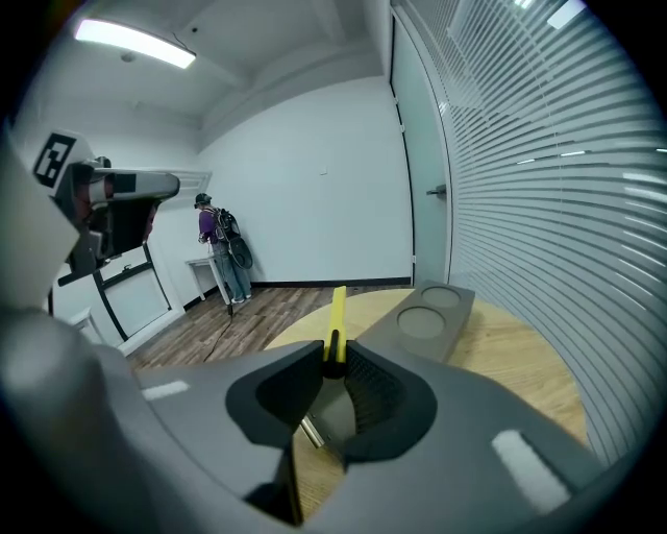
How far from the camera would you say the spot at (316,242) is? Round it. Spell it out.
one hundred ninety-seven centimetres
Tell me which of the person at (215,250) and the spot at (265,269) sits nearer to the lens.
the person at (215,250)
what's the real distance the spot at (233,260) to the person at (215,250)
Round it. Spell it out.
twenty-eight centimetres
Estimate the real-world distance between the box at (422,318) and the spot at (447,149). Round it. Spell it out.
eighty-one centimetres
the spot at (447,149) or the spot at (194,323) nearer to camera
the spot at (447,149)
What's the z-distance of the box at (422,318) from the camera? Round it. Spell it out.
twenty-five centimetres
